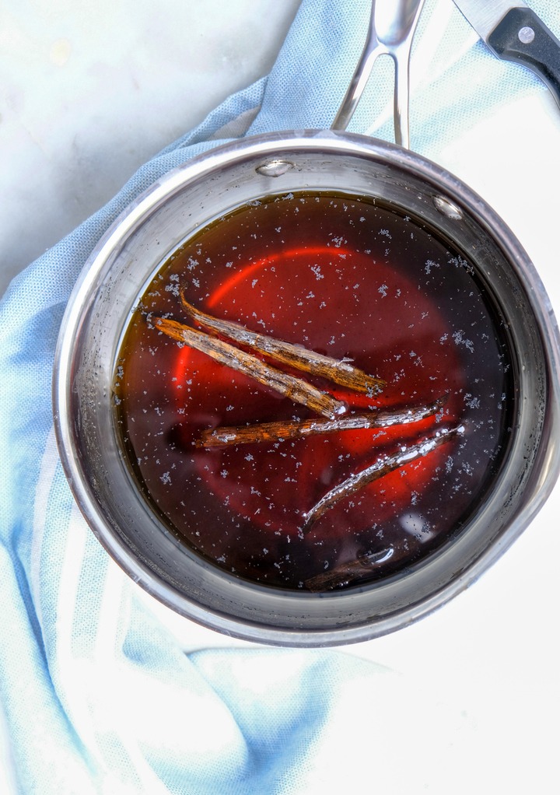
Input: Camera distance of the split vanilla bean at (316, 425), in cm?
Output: ~37.2 centimeters
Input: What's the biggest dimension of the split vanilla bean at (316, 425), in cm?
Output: ~9.3 centimeters
